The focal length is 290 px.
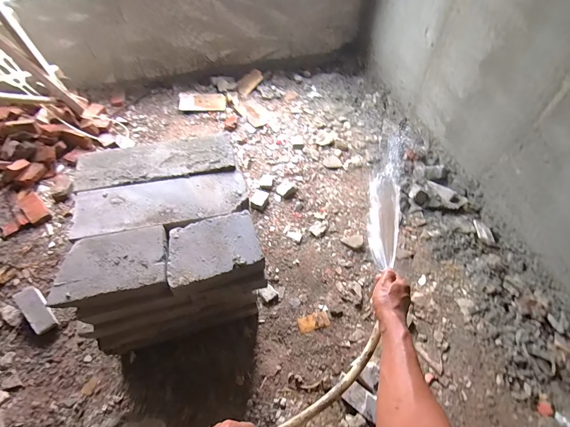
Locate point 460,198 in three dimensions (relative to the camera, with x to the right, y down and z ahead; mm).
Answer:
(1013, -87, 1703)

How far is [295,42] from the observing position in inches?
94.06

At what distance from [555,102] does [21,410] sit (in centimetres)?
242.7

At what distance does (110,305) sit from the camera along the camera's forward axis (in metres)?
0.938

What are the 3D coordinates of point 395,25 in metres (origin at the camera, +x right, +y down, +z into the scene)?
(0.763, -1.298, 2.033)

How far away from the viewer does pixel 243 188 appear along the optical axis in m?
1.082

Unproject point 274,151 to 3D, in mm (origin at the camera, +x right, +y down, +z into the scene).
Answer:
(-68, -402, 1903)

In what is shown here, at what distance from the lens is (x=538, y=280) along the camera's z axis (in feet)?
4.658

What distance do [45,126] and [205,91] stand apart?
1.055m

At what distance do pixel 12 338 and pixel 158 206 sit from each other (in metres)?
0.911

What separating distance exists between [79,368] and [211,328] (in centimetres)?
53.8

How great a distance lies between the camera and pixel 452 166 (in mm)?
1807

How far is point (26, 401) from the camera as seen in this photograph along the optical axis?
1.111 m

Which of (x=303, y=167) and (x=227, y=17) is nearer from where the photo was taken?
(x=303, y=167)

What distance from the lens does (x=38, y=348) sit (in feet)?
4.005

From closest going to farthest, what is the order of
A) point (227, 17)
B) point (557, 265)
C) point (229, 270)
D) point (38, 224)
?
point (229, 270), point (557, 265), point (38, 224), point (227, 17)

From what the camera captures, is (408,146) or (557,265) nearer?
(557,265)

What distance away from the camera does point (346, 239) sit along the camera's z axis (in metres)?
1.538

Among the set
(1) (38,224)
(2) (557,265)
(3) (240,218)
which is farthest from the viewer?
(1) (38,224)

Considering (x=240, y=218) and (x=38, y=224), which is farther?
(x=38, y=224)

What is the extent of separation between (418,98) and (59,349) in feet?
7.827

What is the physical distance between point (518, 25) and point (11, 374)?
257.4 centimetres

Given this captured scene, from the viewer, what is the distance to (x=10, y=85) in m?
1.715
